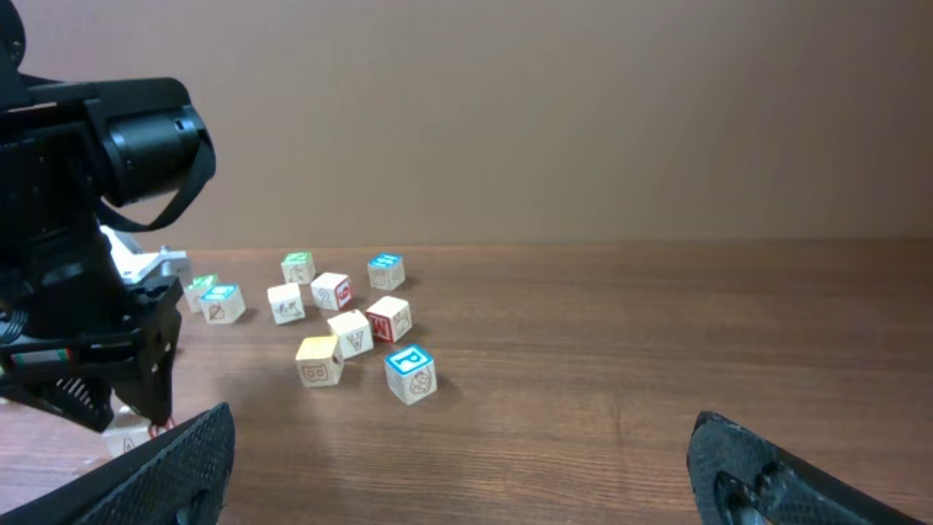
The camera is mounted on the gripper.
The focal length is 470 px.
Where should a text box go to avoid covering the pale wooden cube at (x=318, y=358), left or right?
right

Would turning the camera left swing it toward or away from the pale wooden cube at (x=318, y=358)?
toward

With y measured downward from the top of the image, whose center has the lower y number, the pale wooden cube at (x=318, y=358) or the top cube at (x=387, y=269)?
the top cube

